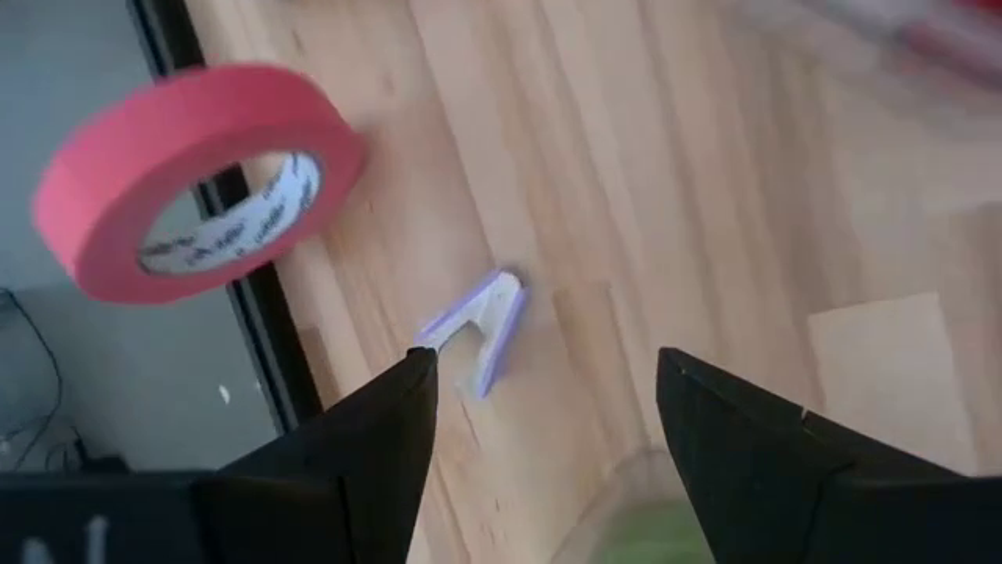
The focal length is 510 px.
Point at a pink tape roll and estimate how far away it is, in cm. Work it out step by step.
Pixel: (193, 179)
Opposite edges: (60, 262), (329, 101)
Size in pixels = sqrt((329 - 60)^2 + (262 - 101)^2) = 313 px
Physical size ≈ 10.9 cm
Distance = focal length * physical size / size in pixels = 510 * 10.9 / 313 = 17.8 cm
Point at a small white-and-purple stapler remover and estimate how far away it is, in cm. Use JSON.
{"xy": [498, 307], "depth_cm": 22.9}
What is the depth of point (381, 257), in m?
0.260
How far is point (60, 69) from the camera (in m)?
0.307
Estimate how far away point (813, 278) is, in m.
0.189
